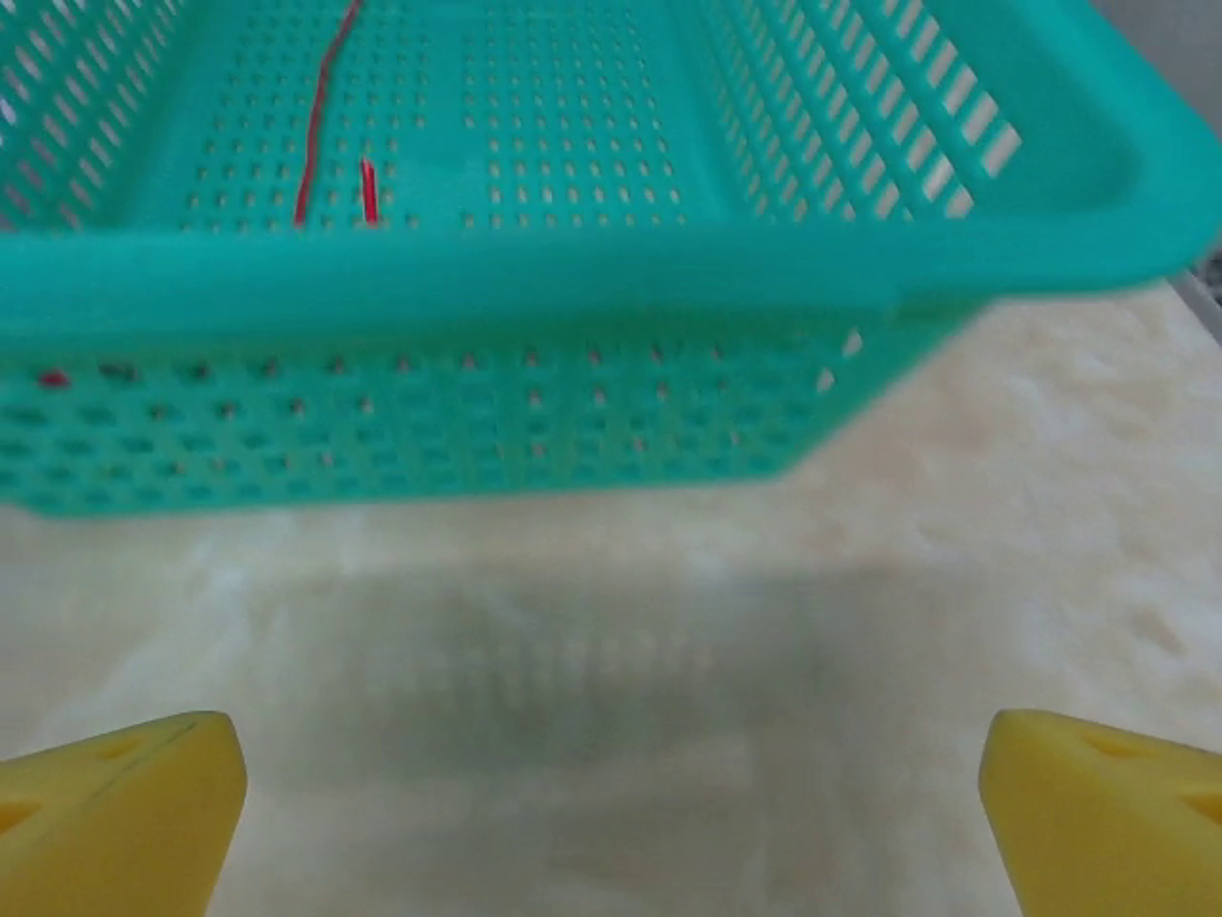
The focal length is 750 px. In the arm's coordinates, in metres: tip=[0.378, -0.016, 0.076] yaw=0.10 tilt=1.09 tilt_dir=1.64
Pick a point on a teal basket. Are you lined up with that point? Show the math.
Teal basket: pixel (646, 201)
Going straight down, the gripper lands at: (598, 850)
Error right in the picture ≈ 0.015 m
Error up in the picture ≈ 0.203 m
Picture right, in the arm's axes = (cos(yaw), sin(yaw)) = (cos(0.10), sin(0.10)) = (0.995, 0.100)
Picture up, in the arm's axes = (-sin(yaw), cos(yaw)) = (-0.100, 0.995)
Move = error right · picture right + error up · picture up = 0.015 · (0.995, 0.100) + 0.203 · (-0.100, 0.995) = (-0.005, 0.203) m
Goal = tip + move = (0.378, -0.016) + (-0.005, 0.203) = (0.373, 0.187) m
Distance to move = √((-0.005)² + 0.203²) = 0.203 m
Lined up (within 0.02 m)? 0.203 ≥ 0.02, so no
